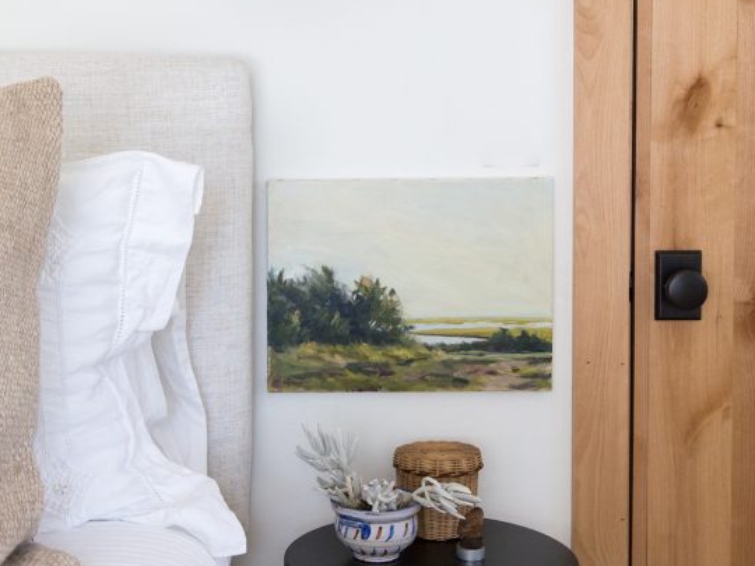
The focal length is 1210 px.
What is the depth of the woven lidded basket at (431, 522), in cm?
160.5
